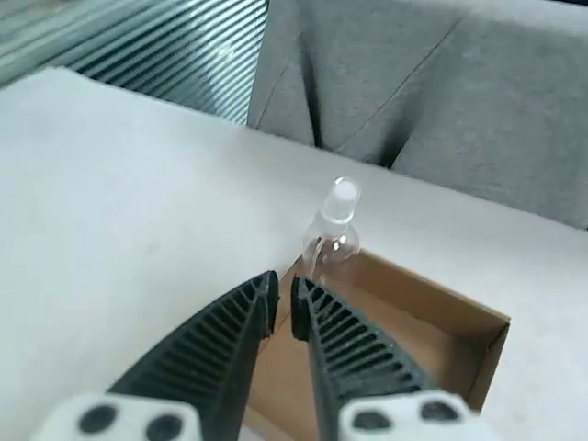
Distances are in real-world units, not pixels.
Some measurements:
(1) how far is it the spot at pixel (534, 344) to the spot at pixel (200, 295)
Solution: about 27.5 cm
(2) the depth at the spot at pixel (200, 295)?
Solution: about 35.8 cm
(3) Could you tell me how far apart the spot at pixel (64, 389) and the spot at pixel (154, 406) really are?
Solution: about 29.2 cm
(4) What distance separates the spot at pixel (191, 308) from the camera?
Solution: about 35.0 cm
